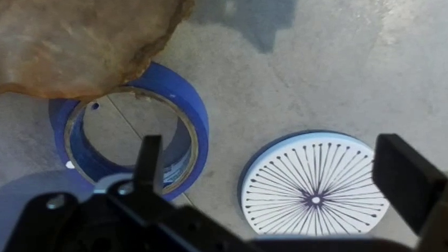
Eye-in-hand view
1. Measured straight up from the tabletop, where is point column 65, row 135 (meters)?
0.025 metres
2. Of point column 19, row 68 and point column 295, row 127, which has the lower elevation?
Point column 295, row 127
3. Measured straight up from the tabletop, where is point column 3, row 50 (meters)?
0.034 metres
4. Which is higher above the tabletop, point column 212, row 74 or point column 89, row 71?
Point column 89, row 71
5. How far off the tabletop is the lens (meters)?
0.222 metres
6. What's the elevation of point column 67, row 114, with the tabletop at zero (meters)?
0.024 metres
